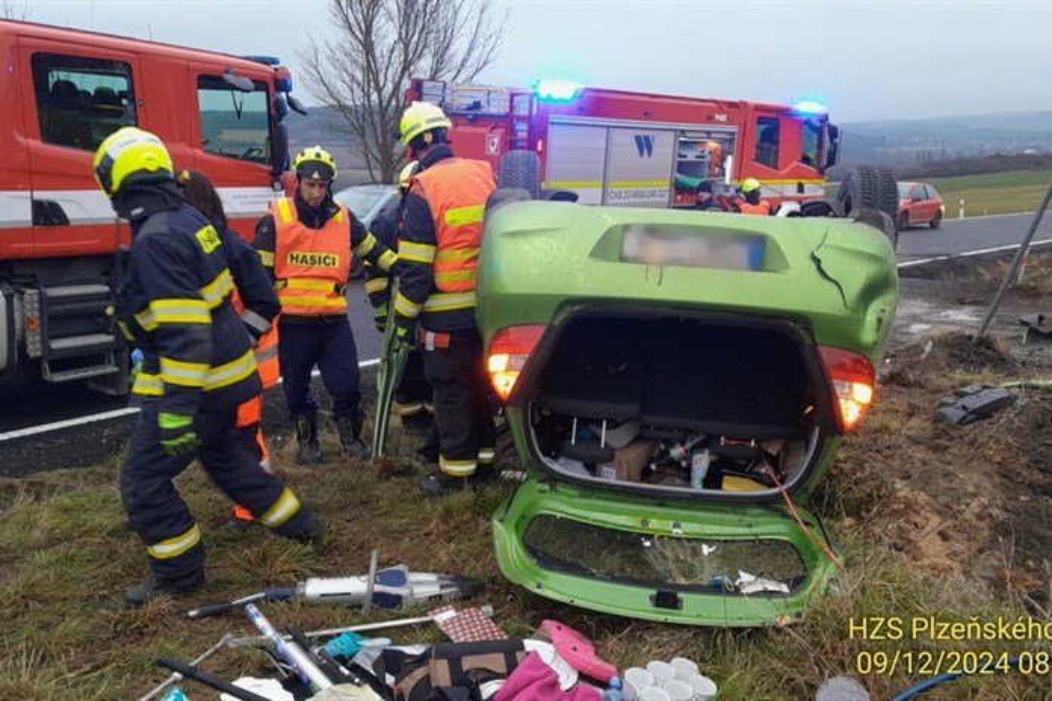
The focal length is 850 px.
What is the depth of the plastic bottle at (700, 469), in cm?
337.5
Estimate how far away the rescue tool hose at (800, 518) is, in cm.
293.6
